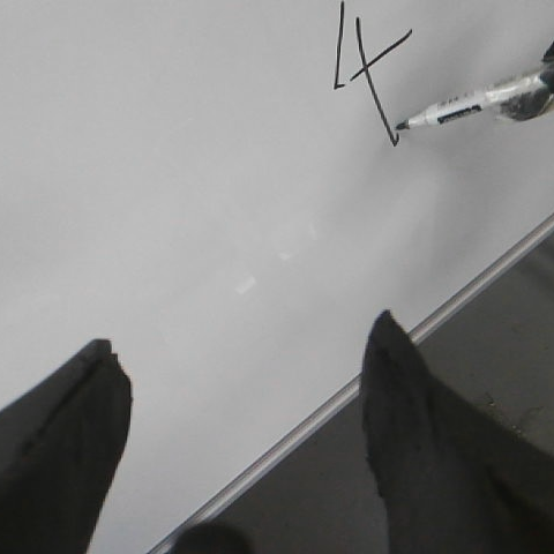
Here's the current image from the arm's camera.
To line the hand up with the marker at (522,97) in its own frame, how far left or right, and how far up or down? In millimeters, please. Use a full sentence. Move the gripper 174 millimeters to the right and 38 millimeters up.
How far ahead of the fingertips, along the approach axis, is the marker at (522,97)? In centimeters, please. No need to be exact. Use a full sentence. Projected onto the approach axis, the distance from the fingertips to the marker at (522,97) comes to 26 centimeters.
